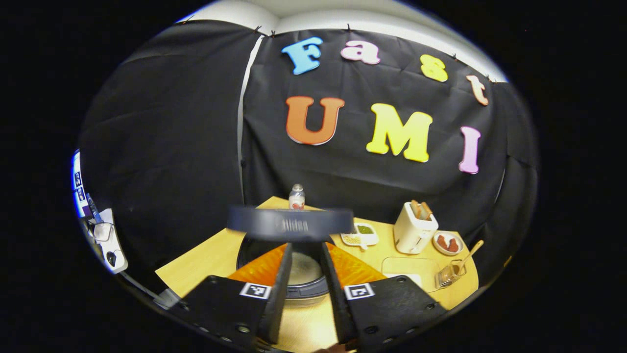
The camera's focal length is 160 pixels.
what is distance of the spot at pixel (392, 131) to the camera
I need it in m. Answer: Roughly 0.687 meters.
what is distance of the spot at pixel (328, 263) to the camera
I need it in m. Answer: Roughly 0.101 meters.
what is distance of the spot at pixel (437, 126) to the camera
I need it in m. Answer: Roughly 0.590 meters.
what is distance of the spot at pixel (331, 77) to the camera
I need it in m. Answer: Roughly 0.671 meters.
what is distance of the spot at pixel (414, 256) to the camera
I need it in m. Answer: Roughly 0.441 meters.
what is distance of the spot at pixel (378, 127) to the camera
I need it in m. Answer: Roughly 0.702 meters.
